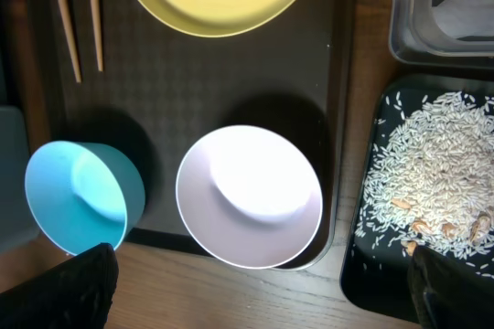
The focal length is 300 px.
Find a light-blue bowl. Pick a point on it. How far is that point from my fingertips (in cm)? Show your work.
Where the fingertips would meet: pixel (258, 272), depth ≈ 9.5 cm
Light-blue bowl: pixel (84, 197), depth ≈ 33.6 cm
Forward = object depth - fingertip depth = 33.6 - 9.5 = 24.1 cm
Right of the fingertips ≈ -19.8 cm
Down from the fingertips ≈ 0.5 cm
Total distance = √(forward² + right² + down²) = √(24.1² + (-19.8)² + 0.5²) = 31.2 cm
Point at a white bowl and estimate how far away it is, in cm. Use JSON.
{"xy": [247, 197], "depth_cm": 27.8}
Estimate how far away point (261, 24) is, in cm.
22.4
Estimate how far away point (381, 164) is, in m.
0.246
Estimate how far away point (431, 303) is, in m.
0.084
